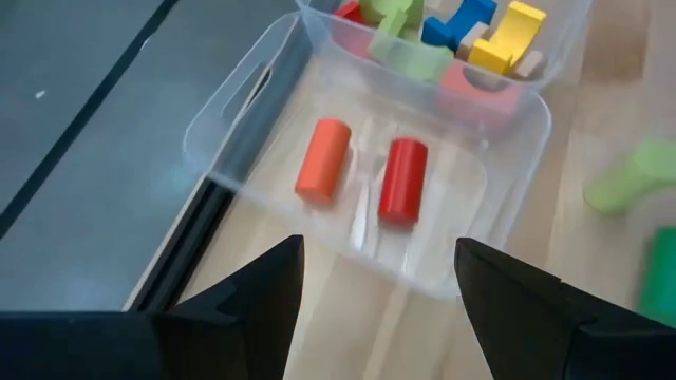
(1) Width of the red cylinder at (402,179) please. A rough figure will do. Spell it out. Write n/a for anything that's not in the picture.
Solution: three centimetres
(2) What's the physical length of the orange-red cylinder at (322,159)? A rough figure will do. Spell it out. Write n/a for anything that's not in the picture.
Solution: seven centimetres
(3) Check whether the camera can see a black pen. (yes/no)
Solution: no
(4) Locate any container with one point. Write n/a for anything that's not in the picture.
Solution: (377,248)
